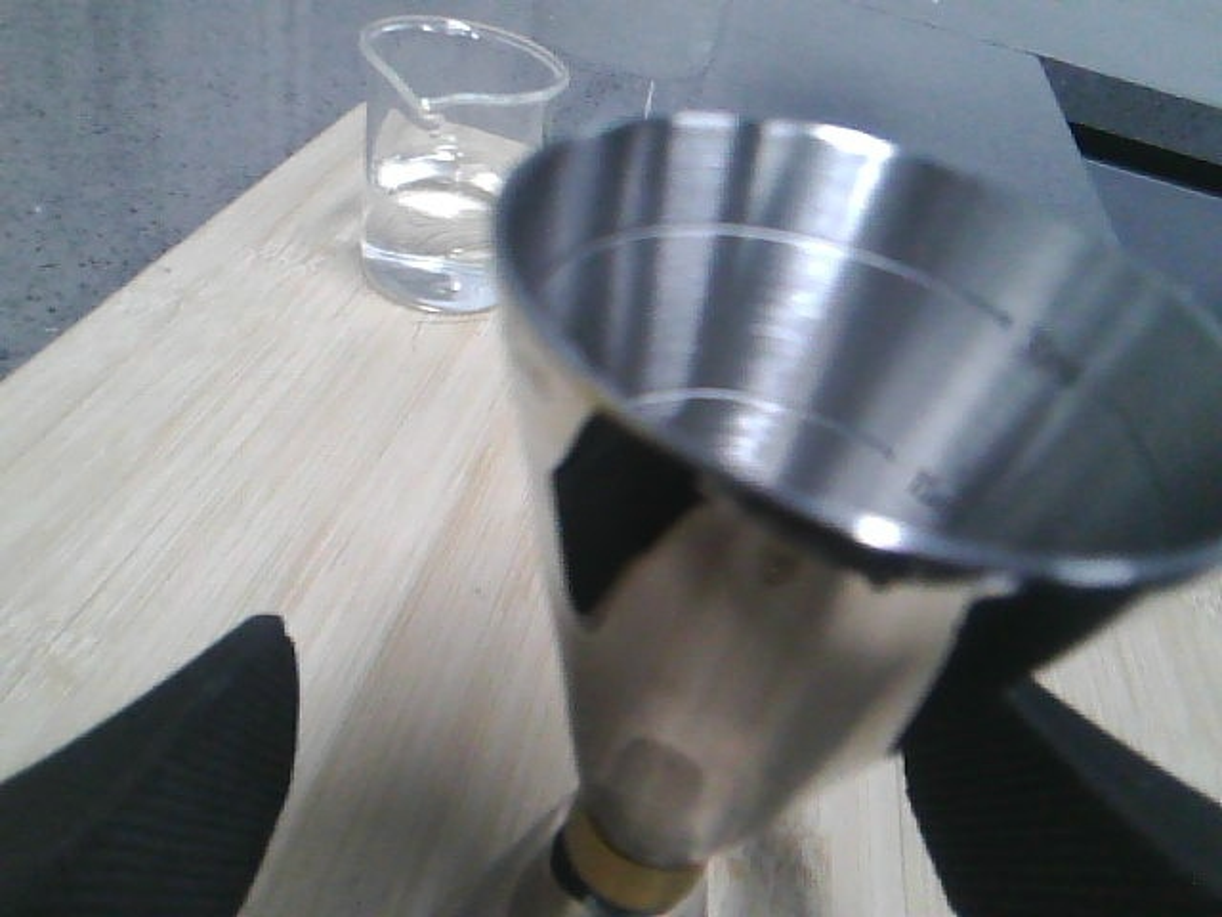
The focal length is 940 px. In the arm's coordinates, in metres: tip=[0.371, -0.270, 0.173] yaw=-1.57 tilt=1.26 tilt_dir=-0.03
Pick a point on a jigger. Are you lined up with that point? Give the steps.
Jigger: at (846, 402)
Spot straight below the gripper: (609, 687)
Offset right in the picture: about 0.011 m
Offset up in the picture: about -0.008 m (measured in the arm's xy plane; from this camera angle, the point appears above the landing spot)
Picture right, in the arm's axes = (cos(yaw), sin(yaw)) = (cos(-1.57), sin(-1.57)) = (0.001, -1.000)
Picture up, in the arm's axes = (-sin(yaw), cos(yaw)) = (1.000, 0.001)
Move = offset right * picture right + offset up * picture up = 0.011 * (0.001, -1.000) + (-0.008) * (1.000, 0.001) = (-0.008, -0.011) m
New position = tip + move = (0.371, -0.270) + (-0.008, -0.011) = (0.363, -0.281) m
Length of the move = sqrt((-0.008)^2 + (-0.011)^2) = 0.014 m
Lined up (within 0.02 m)? 0.014 < 0.02, so yes
